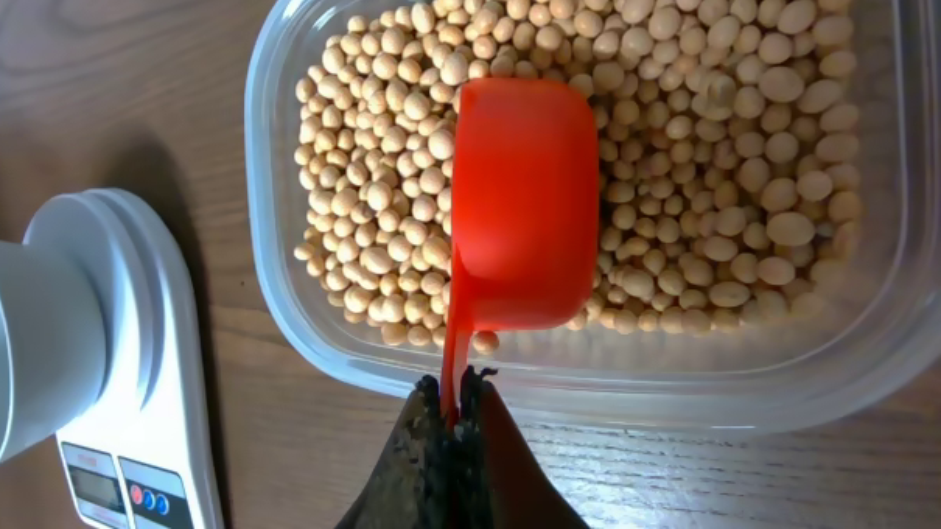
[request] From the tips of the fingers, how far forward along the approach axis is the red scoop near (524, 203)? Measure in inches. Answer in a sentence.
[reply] Along the tool axis, the red scoop near (524, 203) sits beyond the tool tip by 1.0 in.
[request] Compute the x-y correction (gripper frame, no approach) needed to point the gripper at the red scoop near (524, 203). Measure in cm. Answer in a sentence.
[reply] Aligning the claw with the red scoop near (524, 203) in the tool frame takes 1.8 cm right and 3.6 cm up.
